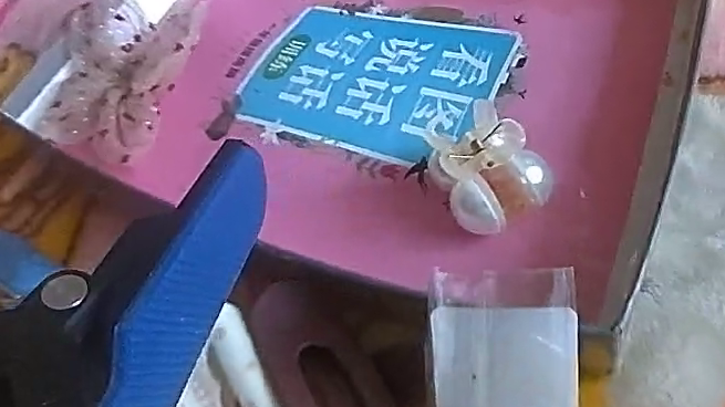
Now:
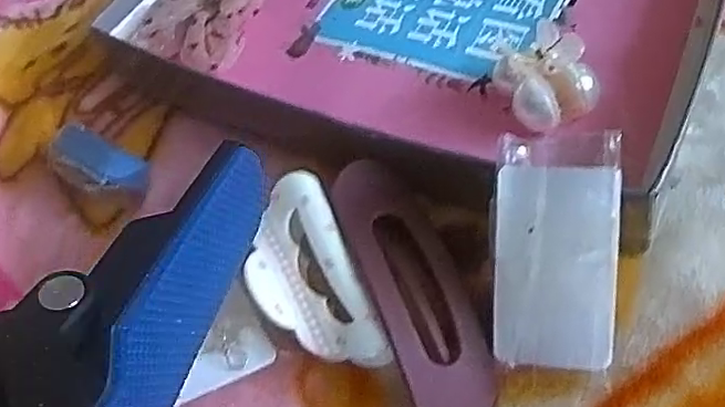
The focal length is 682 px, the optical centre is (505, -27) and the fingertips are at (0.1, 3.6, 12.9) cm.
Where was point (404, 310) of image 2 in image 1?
out of view
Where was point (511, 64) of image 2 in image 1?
[445, 159]
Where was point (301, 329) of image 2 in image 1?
out of view
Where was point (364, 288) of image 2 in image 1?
out of view
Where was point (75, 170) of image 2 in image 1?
out of view
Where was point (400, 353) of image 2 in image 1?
out of view
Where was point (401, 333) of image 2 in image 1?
out of view
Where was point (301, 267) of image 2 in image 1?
out of view
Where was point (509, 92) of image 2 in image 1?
[447, 188]
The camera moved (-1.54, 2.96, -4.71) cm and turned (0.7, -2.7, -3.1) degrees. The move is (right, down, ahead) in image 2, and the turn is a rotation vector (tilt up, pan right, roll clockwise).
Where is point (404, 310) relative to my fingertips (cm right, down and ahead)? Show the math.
Match in image 1: out of view, so can't triangulate
Depth by eye ≈ 20.4 cm
Right of the camera ≈ -3.3 cm
Down from the camera ≈ 11.2 cm
Offset = (right, down, depth) - fingertips = (-3.3, 11.2, 20.4) - (0.1, 3.6, 12.9) = (-3.4, 7.6, 7.5) cm
If I closed now, would that point be between the fingertips? no
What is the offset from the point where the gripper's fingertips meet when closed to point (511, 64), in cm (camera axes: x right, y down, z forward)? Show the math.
Match in image 1: (445, 159)
Lens distortion: small
Without the rotation = (445, 159) rotated by (-0.7, 2.7, 3.1) degrees = (467, 165)
Parallax in y = 165 - 64 = 101 px
Pixels from centre = 165 - (-27) = 192 px
Depth = (focal length × move down - pixels from centre × move ahead) / parallax = (682 × 2.96 - 192 × (-4.71)) / 101 = (2018.72 - (-904.32)) / 101 = 2923.04 / 101 = 28.9 cm
Right of the camera = (x - centre x) × depth / focal length = (511 - 505) × 28.9 / 682 = 0.3 cm
Down from the camera = (y - centre y) × depth / focal length = (64 - (-27)) × 28.9 / 682 = 3.9 cm
Offset = (right, down, depth) - fingertips = (0.3, 3.9, 28.9) - (0.1, 3.6, 12.9) = (0.2, 0.3, 16.0) cm
If I closed now, would that point be between the fingertips? no
